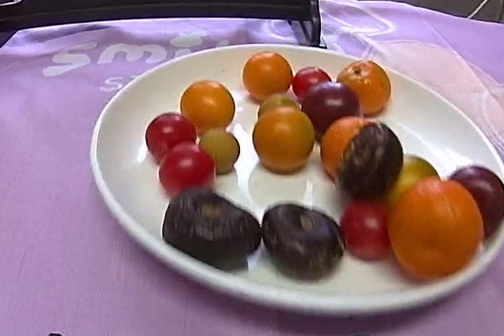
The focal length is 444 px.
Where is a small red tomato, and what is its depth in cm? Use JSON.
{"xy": [364, 228], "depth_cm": 20.7}
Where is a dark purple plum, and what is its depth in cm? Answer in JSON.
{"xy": [483, 194], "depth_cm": 18.7}
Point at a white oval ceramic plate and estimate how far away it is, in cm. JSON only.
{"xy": [432, 127], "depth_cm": 29.2}
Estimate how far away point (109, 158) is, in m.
0.244
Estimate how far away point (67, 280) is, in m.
0.218
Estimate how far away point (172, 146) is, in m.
0.256
